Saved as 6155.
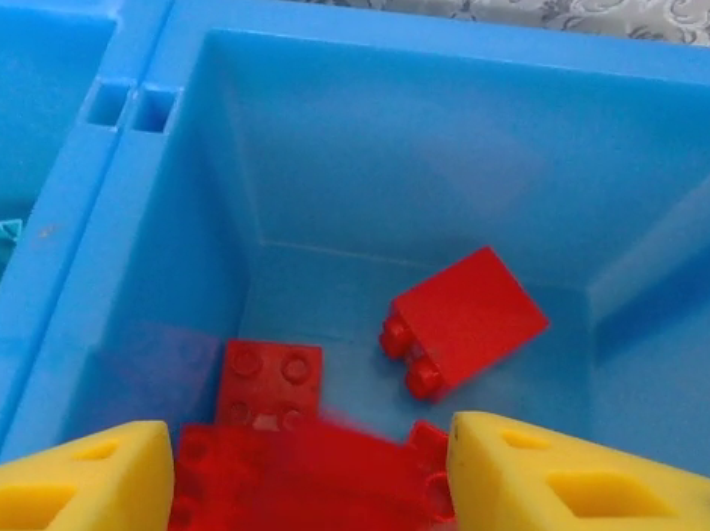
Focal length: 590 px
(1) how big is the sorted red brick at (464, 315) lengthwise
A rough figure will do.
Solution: ~5 centimeters
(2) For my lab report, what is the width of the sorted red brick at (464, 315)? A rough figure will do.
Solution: ~3 centimeters
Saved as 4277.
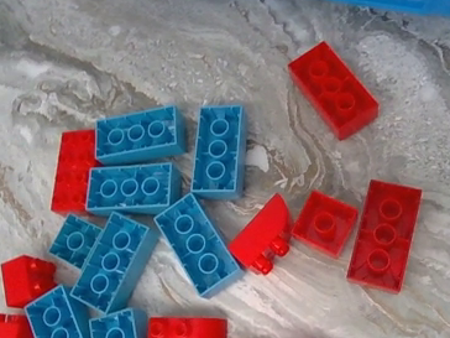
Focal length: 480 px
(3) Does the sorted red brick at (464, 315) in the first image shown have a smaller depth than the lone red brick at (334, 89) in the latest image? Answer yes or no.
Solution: yes
